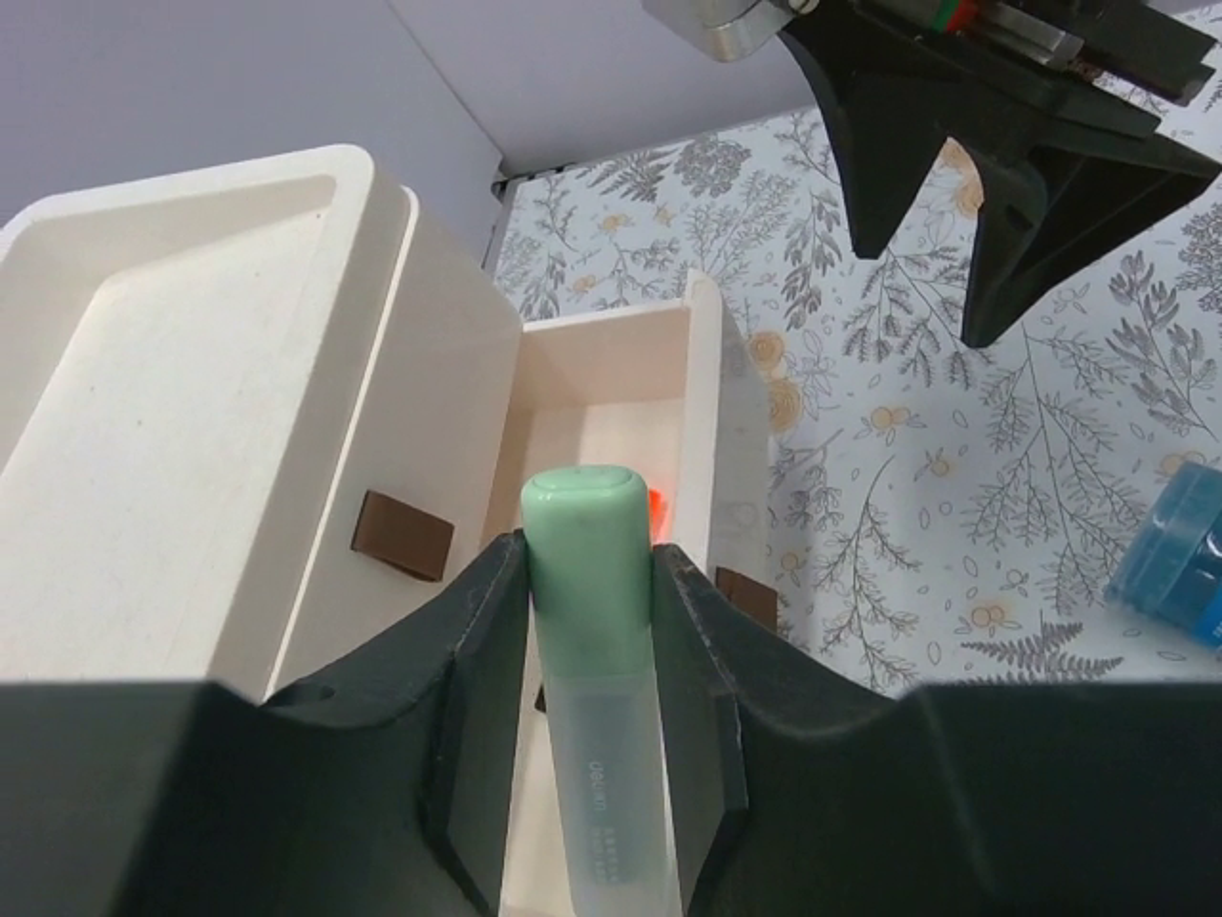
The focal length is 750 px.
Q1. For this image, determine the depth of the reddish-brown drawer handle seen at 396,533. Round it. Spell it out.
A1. Ten inches.

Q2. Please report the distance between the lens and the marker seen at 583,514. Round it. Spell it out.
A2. Five inches.

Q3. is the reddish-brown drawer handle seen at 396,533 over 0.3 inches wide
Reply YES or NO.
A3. YES.

